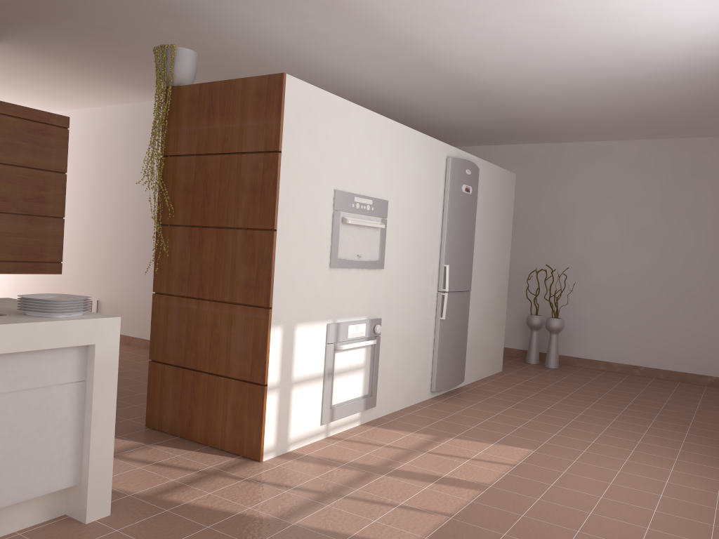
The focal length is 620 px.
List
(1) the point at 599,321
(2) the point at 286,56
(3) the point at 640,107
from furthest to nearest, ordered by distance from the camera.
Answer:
(1) the point at 599,321
(3) the point at 640,107
(2) the point at 286,56

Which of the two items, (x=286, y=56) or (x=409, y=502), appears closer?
(x=409, y=502)

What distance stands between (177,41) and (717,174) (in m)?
5.25

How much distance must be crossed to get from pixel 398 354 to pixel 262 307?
146 centimetres

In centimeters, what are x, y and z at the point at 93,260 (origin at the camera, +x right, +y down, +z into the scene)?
(-288, -10, 674)

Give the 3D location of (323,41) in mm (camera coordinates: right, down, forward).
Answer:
(-240, -1516, 4130)

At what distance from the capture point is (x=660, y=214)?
6.50 metres

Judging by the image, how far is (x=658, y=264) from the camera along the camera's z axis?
21.4 ft

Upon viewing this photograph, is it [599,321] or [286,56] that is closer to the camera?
[286,56]

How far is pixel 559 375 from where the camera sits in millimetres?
6310

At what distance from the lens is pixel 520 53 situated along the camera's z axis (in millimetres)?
4130

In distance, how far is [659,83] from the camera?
15.1 ft

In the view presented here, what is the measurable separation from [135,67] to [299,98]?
2.46 m

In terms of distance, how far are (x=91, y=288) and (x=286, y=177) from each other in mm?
4394

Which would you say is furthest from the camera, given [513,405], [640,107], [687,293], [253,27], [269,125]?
[687,293]

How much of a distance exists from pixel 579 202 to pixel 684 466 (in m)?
3.88

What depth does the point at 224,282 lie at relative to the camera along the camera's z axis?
3359 mm

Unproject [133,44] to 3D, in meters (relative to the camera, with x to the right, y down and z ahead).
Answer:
(-1.62, -1.61, 4.47)

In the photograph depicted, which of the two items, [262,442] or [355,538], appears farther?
[262,442]

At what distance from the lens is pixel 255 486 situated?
114 inches

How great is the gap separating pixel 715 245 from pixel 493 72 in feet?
10.8

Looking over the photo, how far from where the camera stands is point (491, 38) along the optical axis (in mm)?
3879

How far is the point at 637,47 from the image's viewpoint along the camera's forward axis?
387 cm
